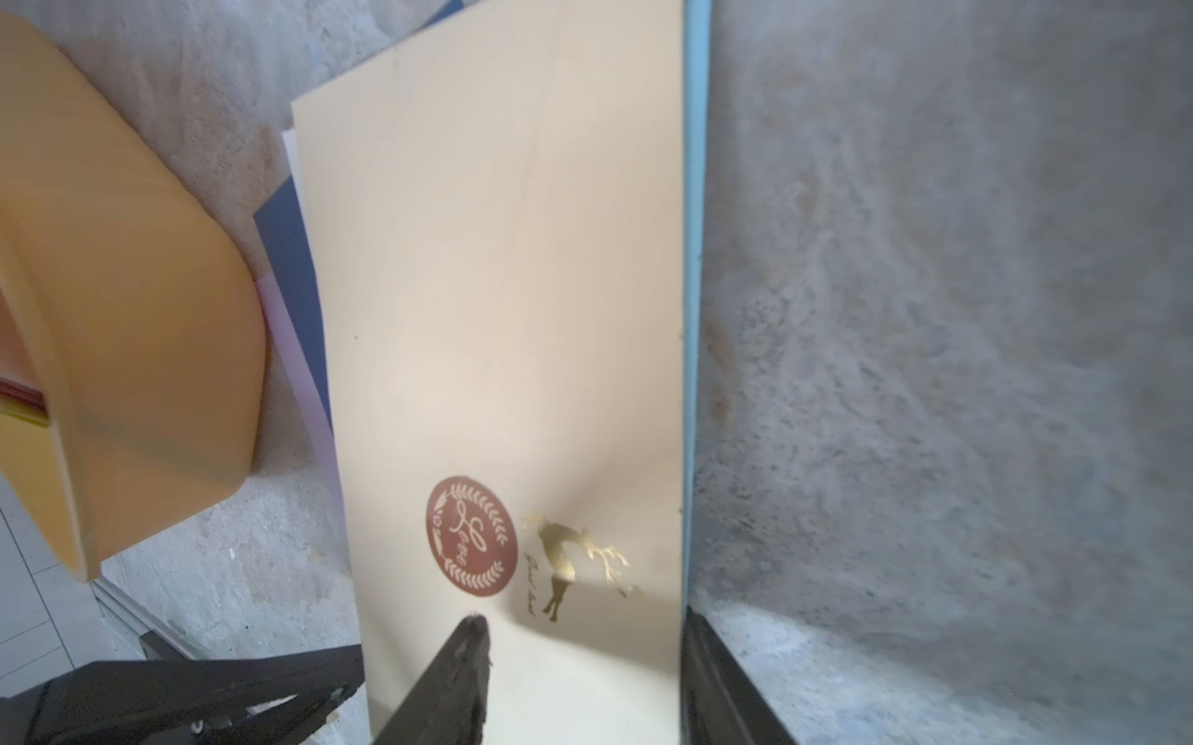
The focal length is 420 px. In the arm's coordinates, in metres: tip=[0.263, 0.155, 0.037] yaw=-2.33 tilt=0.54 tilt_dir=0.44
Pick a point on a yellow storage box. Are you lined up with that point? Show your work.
Yellow storage box: pixel (141, 323)
Going straight down, the gripper lands at: (595, 610)
Offset right in the picture ≈ -0.162 m
Offset up in the picture ≈ 0.057 m
Picture right, in the arm's axes = (cos(yaw), sin(yaw)) = (cos(-2.33), sin(-2.33)) = (-0.688, -0.725)
Picture up, in the arm's axes = (-sin(yaw), cos(yaw)) = (0.725, -0.688)
Move = offset right · picture right + offset up · picture up = -0.162 · (-0.688, -0.725) + 0.057 · (0.725, -0.688) = (0.153, 0.078) m
Goal = tip + move = (0.263, 0.155) + (0.153, 0.078) = (0.416, 0.233) m
Length of the move = √(0.153² + 0.078²) = 0.172 m
Lined up (within 0.02 m)? 0.172 ≥ 0.02, so no
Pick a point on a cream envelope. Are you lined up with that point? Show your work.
Cream envelope: pixel (504, 291)
Going straight down, the gripper lands at: (595, 610)
Offset right in the picture ≈ -0.024 m
Offset up in the picture ≈ 0.069 m
Picture right, in the arm's axes = (cos(yaw), sin(yaw)) = (cos(-2.33), sin(-2.33)) = (-0.688, -0.725)
Picture up, in the arm's axes = (-sin(yaw), cos(yaw)) = (0.725, -0.688)
Move = offset right · picture right + offset up · picture up = -0.024 · (-0.688, -0.725) + 0.069 · (0.725, -0.688) = (0.067, -0.030) m
Goal = tip + move = (0.263, 0.155) + (0.067, -0.030) = (0.330, 0.125) m
Length of the move = √(0.067² + (-0.030)²) = 0.073 m
Lined up (within 0.02 m)? 0.073 ≥ 0.02, so no
